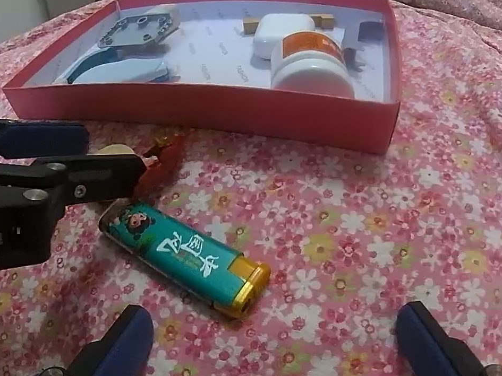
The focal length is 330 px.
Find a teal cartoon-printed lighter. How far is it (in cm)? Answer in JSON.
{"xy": [217, 273], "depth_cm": 11.5}
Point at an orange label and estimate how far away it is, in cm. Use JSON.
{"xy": [302, 41], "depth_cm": 14.6}
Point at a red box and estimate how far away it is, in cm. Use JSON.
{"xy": [355, 124], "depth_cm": 14.3}
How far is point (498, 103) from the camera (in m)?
0.16
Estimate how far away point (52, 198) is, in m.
0.08
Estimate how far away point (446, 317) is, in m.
0.11
